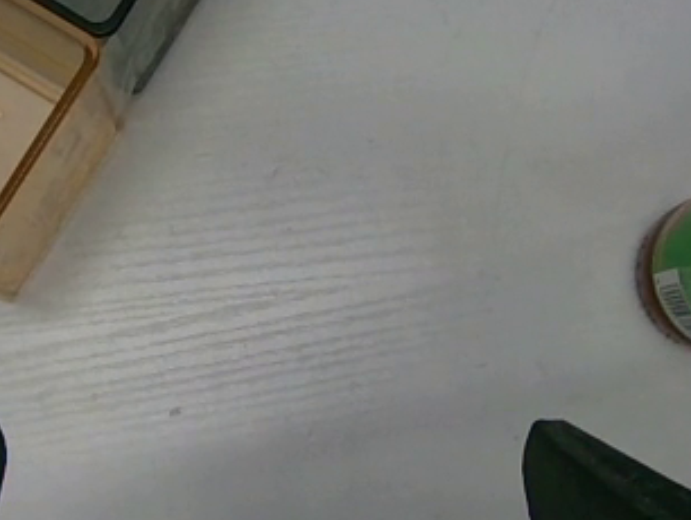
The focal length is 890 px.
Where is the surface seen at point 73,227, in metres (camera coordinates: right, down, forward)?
(-0.090, -0.011, 0.290)

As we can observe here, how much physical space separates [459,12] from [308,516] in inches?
7.01

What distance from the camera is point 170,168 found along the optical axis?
29.6 cm

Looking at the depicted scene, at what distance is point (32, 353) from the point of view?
28.2cm

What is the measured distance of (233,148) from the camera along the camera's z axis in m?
0.30

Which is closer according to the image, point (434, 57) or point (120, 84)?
point (120, 84)

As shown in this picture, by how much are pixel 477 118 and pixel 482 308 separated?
6.5 cm

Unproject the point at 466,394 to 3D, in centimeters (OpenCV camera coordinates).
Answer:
(4.0, 4.5, 29.2)

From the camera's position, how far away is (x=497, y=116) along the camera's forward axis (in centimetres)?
30.8

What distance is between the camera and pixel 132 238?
29.1 cm

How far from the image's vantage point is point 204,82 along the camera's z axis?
30.2cm

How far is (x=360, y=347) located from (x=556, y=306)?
0.221 feet

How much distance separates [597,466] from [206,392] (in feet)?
0.61

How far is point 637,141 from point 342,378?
0.426ft

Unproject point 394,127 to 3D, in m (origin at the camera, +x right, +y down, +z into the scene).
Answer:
(0.016, -0.044, 0.305)

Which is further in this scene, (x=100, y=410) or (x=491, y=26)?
(x=491, y=26)

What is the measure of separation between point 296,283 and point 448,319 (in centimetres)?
5.2

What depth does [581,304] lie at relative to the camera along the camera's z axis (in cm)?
30.0

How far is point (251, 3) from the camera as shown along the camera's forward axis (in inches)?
12.11

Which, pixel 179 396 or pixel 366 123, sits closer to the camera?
pixel 179 396

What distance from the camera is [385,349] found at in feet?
0.96
